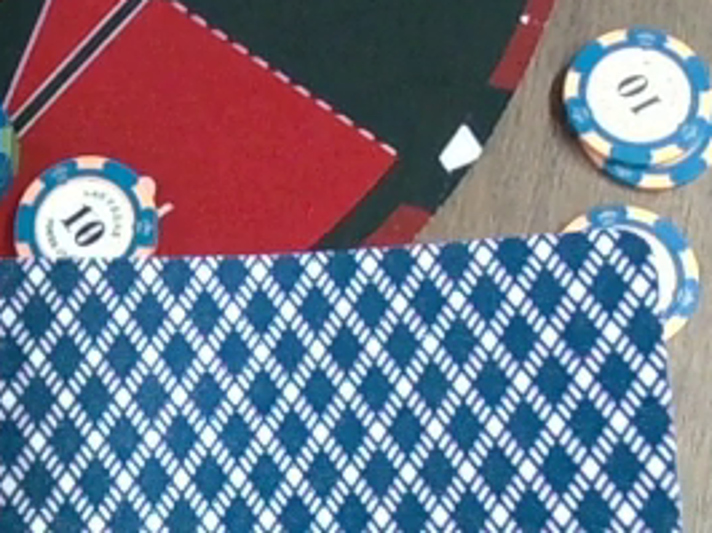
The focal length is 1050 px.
The photo places the spot at (x=124, y=226) at a depth of 0.283 m.
Straight-line distance, the spot at (x=434, y=411) to the spot at (x=418, y=437): 0.002 m.
The z-distance from the camera to the spot at (x=418, y=437) is 0.075 m.
Of the spot at (x=239, y=183) and the spot at (x=242, y=400), the camera is farther from the spot at (x=239, y=183).
From the viewpoint of this photo, the spot at (x=9, y=499) is 0.072 m away.
